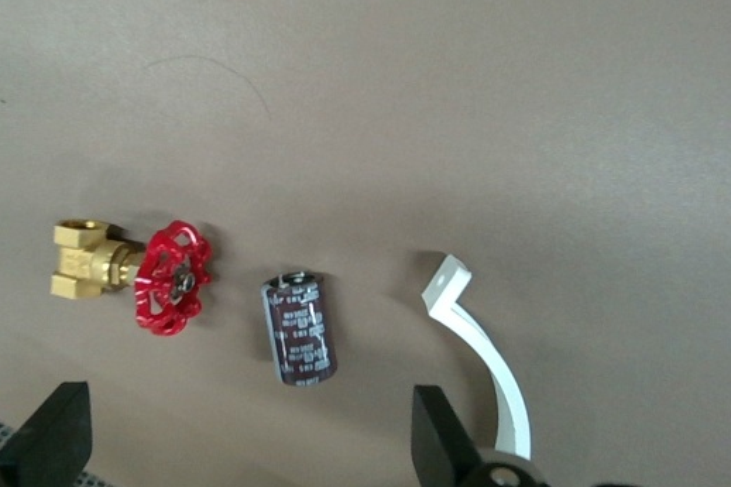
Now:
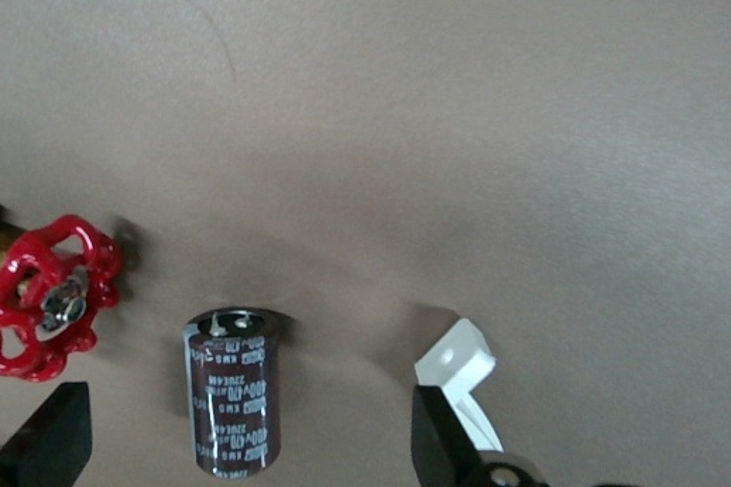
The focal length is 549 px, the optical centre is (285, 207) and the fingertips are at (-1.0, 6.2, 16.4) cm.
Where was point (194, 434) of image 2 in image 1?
[277, 358]
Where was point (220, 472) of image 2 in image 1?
[299, 381]
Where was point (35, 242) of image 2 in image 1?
[162, 237]
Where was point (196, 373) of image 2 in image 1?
[274, 313]
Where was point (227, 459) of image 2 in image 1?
[303, 371]
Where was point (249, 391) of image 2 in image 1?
[312, 320]
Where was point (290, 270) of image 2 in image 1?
[325, 240]
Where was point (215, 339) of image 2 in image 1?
[283, 289]
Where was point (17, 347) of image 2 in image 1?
[159, 308]
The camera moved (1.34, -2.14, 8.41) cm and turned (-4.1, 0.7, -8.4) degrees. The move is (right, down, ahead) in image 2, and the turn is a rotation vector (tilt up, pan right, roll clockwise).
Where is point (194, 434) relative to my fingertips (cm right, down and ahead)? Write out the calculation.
Match in image 1: (277, 358)
Lens distortion: small
Without the rotation = (277, 358) rotated by (4.1, -0.7, 8.4) degrees = (252, 313)
Shift in y = 313 − 434 = -121 px
Pixels from centre = 313 − 207 = 106 px
Depth = (focal length × move down − pixels from centre × move ahead) / shift = (549 × (-2.14) − 106 × 8.41) / (-121) = (-1174.86 − 891.46) / (-121) = -2066.32 / (-121) = 17.1 cm
Right of the camera = (x − centre x) × depth / focal length = (194 − 285) × 17.1 / 549 = -2.8 cm
Down from the camera = (y − centre y) × depth / focal length = (434 − 207) × 17.1 / 549 = 7.1 cm
From the fingertips = (right, down, depth) − fingertips = (-2.8, 7.1, 17.1) − (-1.0, 6.2, 16.4) = (-1.8, 0.9, 0.7) cm
Between the fingers? yes
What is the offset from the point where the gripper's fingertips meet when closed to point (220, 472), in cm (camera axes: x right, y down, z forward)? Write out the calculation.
Match in image 1: (299, 381)
Lens distortion: small
Without the rotation = (299, 381) rotated by (4.1, -0.7, 8.4) degrees = (270, 338)
Shift in y = 338 − 472 = -134 px
Pixels from centre = 338 − 207 = 131 px
Depth = (focal length × move down − pixels from centre × move ahead) / shift = (549 × (-2.14) − 131 × 8.41) / (-134) = (-1174.86 − 1101.71) / (-134) = -2276.57 / (-134) = 17.0 cm
Right of the camera = (x − centre x) × depth / focal length = (220 − 285) × 17.0 / 549 = -2.0 cm
Down from the camera = (y − centre y) × depth / focal length = (472 − 207) × 17.0 / 549 = 8.2 cm
From the fingertips = (right, down, depth) − fingertips = (-2.0, 8.2, 17.0) − (-1.0, 6.2, 16.4) = (-1.0, 2.0, 0.6) cm
Between the fingers? no
